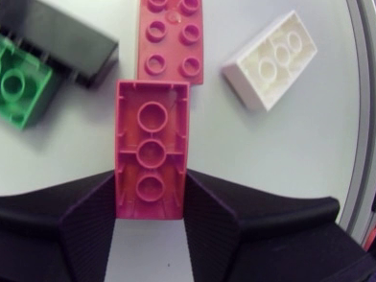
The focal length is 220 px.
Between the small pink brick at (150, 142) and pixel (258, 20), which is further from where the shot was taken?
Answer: Pixel (258, 20) is further away.
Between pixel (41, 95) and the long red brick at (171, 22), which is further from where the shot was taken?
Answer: The long red brick at (171, 22) is further away.
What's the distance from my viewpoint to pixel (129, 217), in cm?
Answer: Approximately 10.0 centimeters.
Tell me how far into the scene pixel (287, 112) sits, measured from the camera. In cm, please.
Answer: 14.3 centimeters, roughly.
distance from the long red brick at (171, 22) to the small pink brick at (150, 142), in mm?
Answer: I'd say 60 millimeters.
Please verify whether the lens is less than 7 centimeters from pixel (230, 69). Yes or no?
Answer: no
